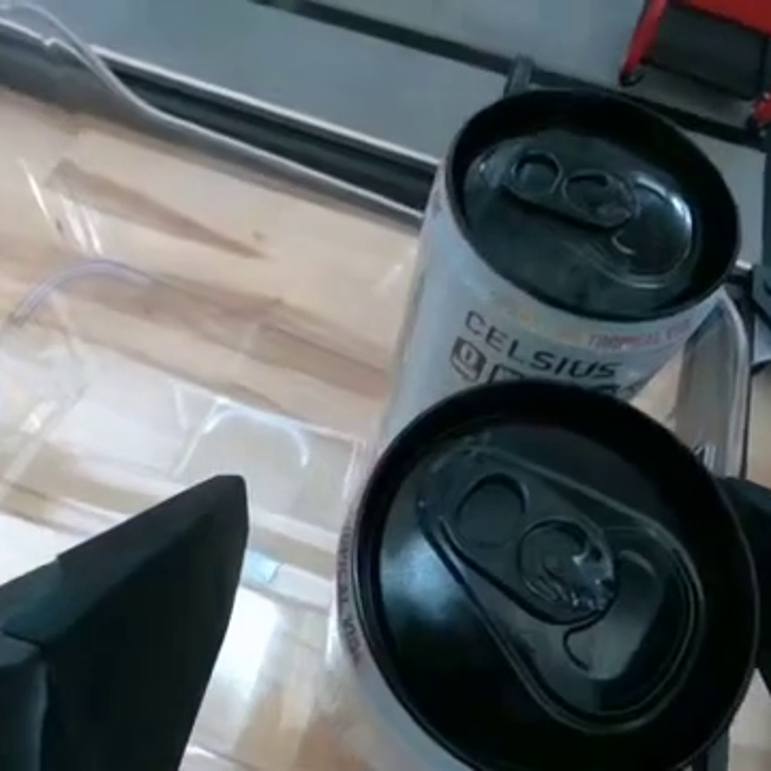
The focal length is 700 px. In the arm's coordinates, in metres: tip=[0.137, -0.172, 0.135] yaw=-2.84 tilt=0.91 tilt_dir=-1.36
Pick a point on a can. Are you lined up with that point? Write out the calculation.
Can: pixel (545, 617)
Where the gripper would land if lowered vertically: (477, 509)
Gap right in the image ≈ 0.005 m
Gap up in the image ≈ -0.020 m
Image right, in the arm's axes = (cos(yaw), sin(yaw)) = (cos(-2.84), sin(-2.84)) = (-0.955, -0.297)
Image up, in the arm's axes = (-sin(yaw), cos(yaw)) = (0.297, -0.955)
Move = gap right × image right + gap up × image up = 0.005 × (-0.955, -0.297) + (-0.020) × (0.297, -0.955) = (-0.011, 0.018) m
Target = tip + move = (0.137, -0.172) + (-0.011, 0.018) = (0.126, -0.154) m
Distance to move = √((-0.011)² + 0.018²) = 0.021 m
Lined up (within 0.02 m)? 0.021 ≥ 0.02, so no
